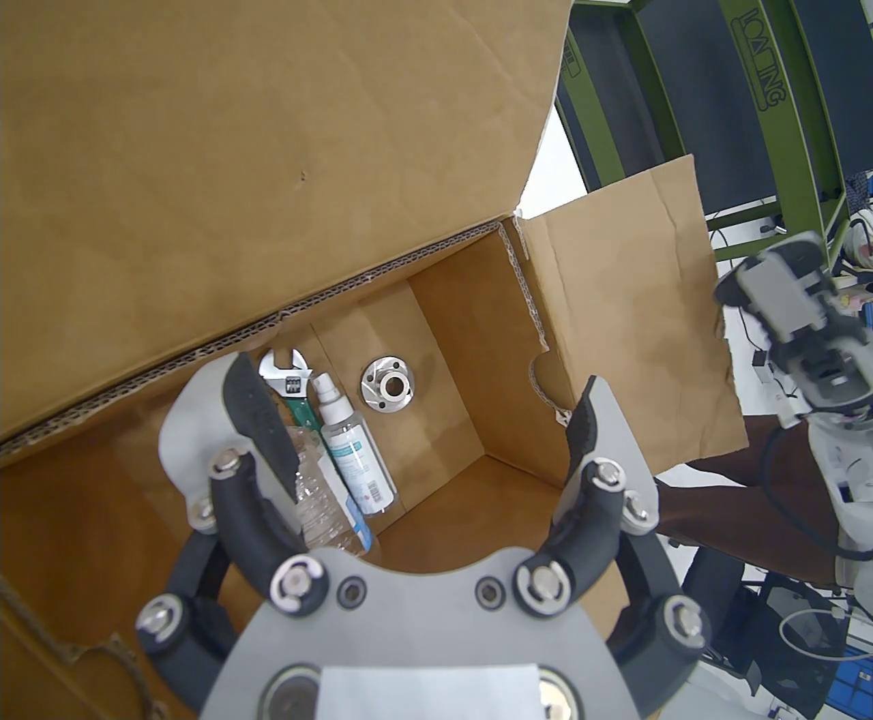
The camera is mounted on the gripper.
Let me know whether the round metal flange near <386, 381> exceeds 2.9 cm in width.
yes

